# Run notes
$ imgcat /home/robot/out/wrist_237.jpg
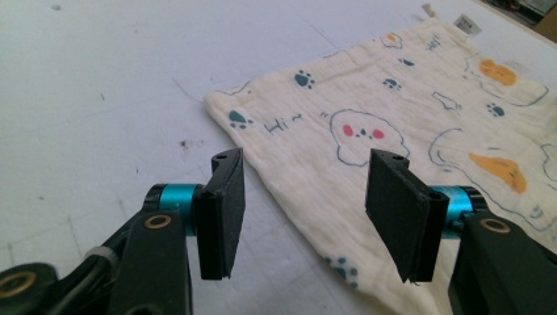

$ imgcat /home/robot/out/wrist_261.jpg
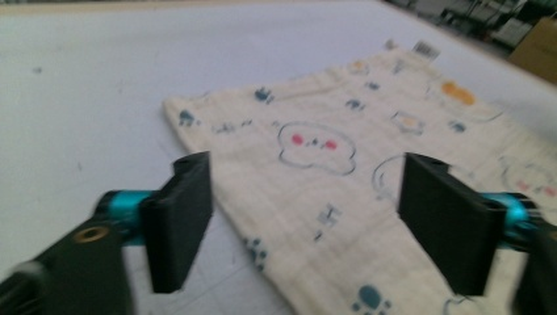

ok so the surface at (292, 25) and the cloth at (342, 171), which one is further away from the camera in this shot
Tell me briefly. The more distant is the surface at (292, 25).
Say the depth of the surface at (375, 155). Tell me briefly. The surface at (375, 155) sits about 20.9 cm away.
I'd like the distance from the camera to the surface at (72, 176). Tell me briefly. 14.7 cm, roughly.
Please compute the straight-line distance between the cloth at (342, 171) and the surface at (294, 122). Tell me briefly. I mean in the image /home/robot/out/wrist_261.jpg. It's about 5.3 cm.
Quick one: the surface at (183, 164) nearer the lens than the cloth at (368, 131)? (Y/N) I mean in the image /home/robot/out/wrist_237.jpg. Y
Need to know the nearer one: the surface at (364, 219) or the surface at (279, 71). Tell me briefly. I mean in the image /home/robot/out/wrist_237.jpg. The surface at (364, 219) is nearer the lens.
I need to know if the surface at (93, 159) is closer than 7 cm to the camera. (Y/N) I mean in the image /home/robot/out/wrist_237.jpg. N
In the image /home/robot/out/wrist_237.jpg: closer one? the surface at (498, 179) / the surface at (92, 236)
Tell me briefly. Pretty sure it's the surface at (92, 236).
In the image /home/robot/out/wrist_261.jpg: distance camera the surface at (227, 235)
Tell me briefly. 14.2 cm or so.
